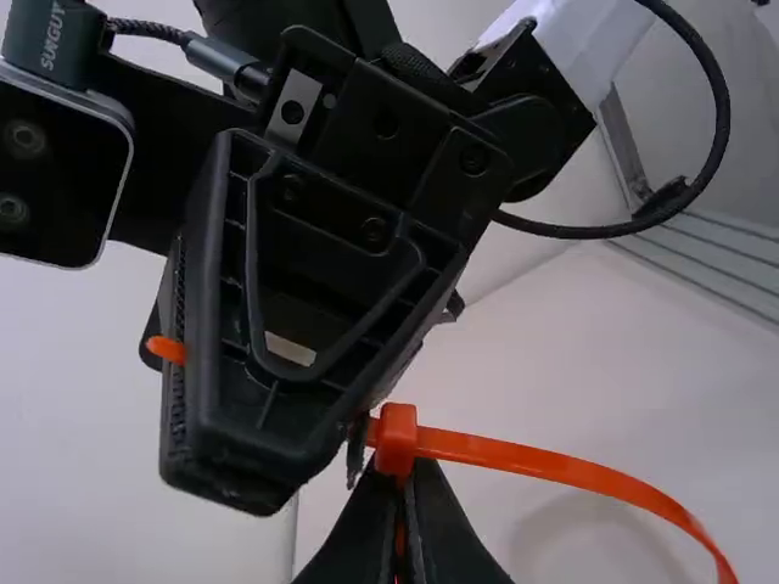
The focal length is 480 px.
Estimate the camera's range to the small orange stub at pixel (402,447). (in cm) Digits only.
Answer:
8
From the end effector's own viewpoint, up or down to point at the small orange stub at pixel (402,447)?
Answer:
up
